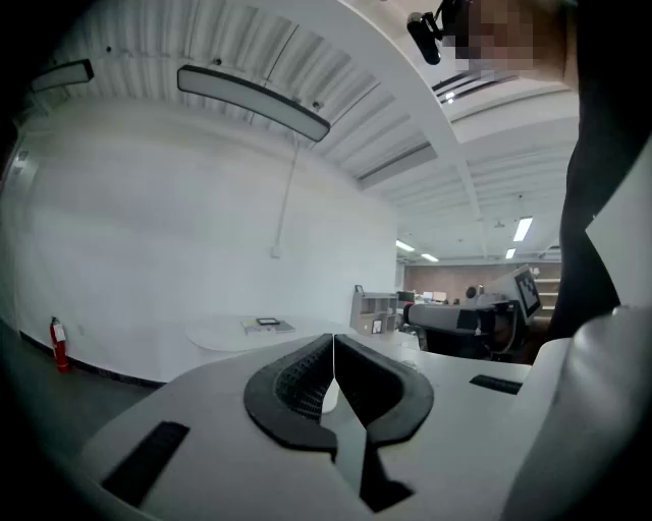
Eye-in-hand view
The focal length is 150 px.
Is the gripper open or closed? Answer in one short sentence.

The gripper looks closed or almost closed, with its two fingers close together.

I'd like the distance from the camera to the table located at (234, 330). (in inches) Round it.

It's about 33 inches away.

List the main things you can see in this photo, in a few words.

Gripper, white tables, wall, ceiling lights, fire extinguisher, shelves, person

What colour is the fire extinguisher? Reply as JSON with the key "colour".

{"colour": "red"}

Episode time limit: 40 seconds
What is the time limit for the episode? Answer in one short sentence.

The episode time limit is 40 seconds.

